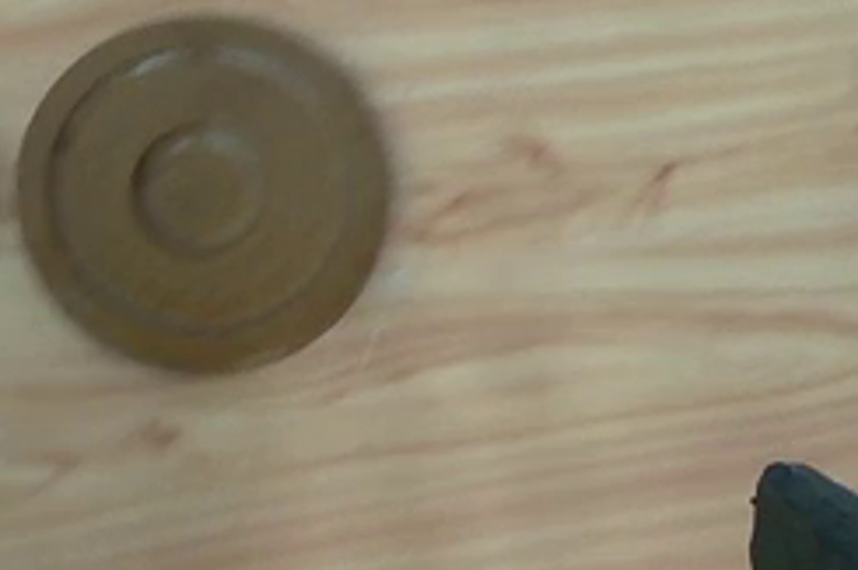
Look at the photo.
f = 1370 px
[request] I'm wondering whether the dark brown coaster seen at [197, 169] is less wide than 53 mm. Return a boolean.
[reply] False
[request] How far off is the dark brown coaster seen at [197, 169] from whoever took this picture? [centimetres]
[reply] The depth is 40.4 cm.
